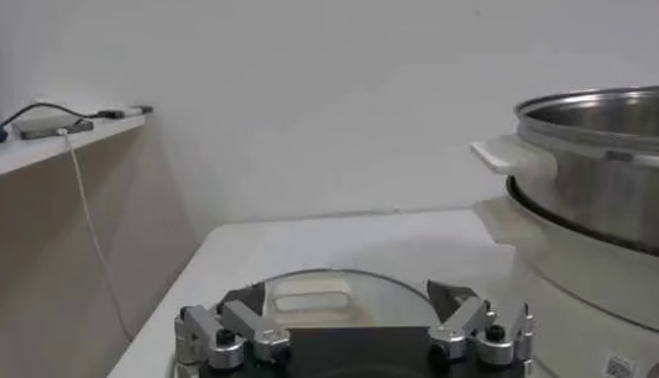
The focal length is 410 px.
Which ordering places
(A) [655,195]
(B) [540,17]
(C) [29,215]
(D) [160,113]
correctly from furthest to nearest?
(C) [29,215] → (D) [160,113] → (B) [540,17] → (A) [655,195]

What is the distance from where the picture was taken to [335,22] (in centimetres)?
64.0

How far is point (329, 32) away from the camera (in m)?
0.64

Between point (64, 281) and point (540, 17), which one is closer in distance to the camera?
point (540, 17)

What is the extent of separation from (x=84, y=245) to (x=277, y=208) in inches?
14.87

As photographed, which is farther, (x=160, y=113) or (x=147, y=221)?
(x=147, y=221)

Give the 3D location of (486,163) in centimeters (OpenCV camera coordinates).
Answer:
(12.5, -2.0, 32.3)

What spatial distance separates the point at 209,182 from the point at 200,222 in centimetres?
8.2

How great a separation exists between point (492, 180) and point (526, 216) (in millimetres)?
403

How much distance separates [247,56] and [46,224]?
49.4cm

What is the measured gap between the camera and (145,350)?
0.42 m

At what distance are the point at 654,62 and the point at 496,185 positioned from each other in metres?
0.30

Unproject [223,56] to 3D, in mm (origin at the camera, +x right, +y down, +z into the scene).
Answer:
(-173, -215, 659)

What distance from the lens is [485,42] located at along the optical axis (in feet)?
2.11

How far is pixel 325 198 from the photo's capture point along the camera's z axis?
0.73 meters

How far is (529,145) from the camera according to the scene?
32.3 cm

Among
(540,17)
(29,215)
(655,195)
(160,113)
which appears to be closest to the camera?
(655,195)

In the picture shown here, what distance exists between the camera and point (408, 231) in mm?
653

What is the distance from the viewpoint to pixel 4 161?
398 mm

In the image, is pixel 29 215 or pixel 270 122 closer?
pixel 270 122

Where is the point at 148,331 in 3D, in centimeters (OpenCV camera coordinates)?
(-20.4, 16.1, 45.3)

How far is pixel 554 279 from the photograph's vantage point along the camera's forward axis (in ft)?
1.05

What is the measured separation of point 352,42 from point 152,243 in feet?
1.69
